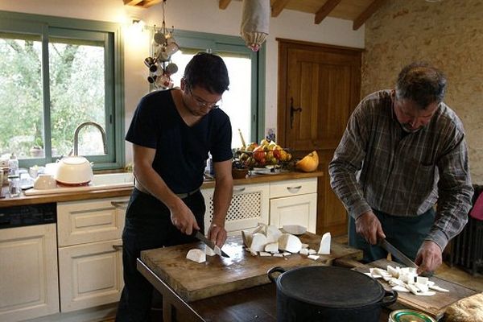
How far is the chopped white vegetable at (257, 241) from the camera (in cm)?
157.8
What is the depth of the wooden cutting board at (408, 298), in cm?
124.0
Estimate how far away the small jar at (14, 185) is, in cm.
252.5
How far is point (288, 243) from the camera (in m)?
1.593
